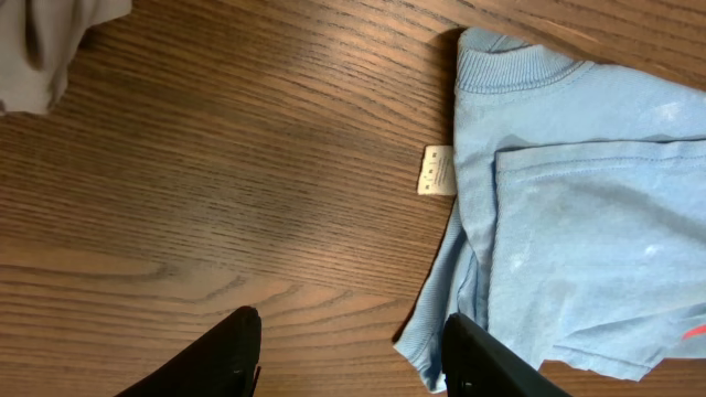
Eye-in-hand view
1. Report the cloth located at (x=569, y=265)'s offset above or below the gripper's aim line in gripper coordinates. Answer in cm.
down: 4.7
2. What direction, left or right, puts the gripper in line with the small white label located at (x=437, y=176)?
right
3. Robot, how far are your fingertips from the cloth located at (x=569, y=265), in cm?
15.7
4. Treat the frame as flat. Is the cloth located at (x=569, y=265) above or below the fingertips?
above
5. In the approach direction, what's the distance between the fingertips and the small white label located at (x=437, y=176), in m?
0.101
